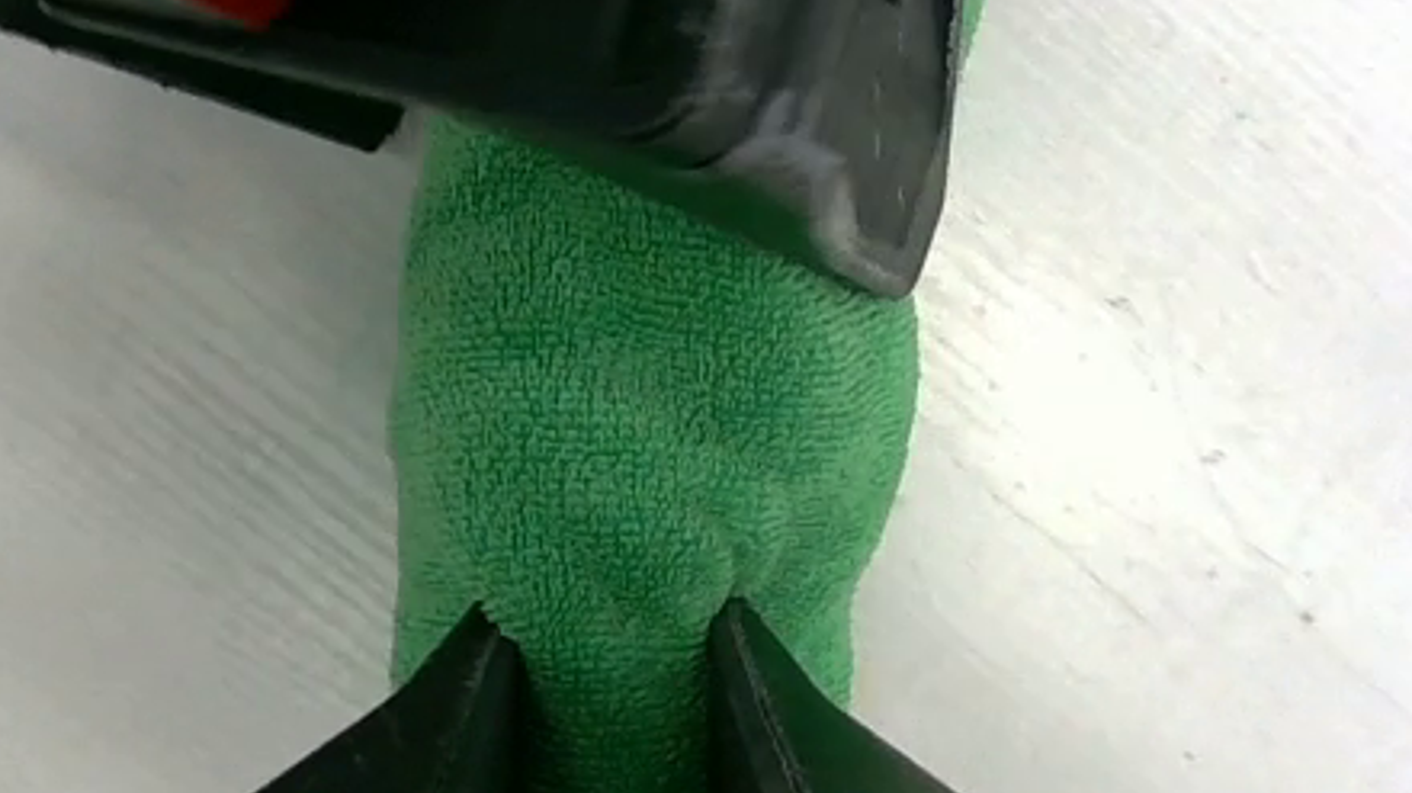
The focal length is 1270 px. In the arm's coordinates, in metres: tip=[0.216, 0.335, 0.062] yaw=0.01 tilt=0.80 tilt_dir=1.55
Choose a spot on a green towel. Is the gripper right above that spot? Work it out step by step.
Green towel: at (649, 422)
Going straight down, the gripper lands at: (617, 627)
Error right in the picture ≈ 0.003 m
Error up in the picture ≈ 0.024 m
Picture right, in the arm's axes = (cos(yaw), sin(yaw)) = (cos(0.01), sin(0.01)) = (1.000, 0.010)
Picture up, in the arm's axes = (-sin(yaw), cos(yaw)) = (-0.010, 1.000)
Move = error right * picture right + error up * picture up = 0.003 * (1.000, 0.010) + 0.024 * (-0.010, 1.000) = (0.003, 0.024) m
Goal = tip + move = (0.216, 0.335) + (0.003, 0.024) = (0.219, 0.359) m
Distance to move = sqrt(0.003^2 + 0.024^2) = 0.024 m
Lined up (within 0.02 m)? 0.024 >= 0.02, so no
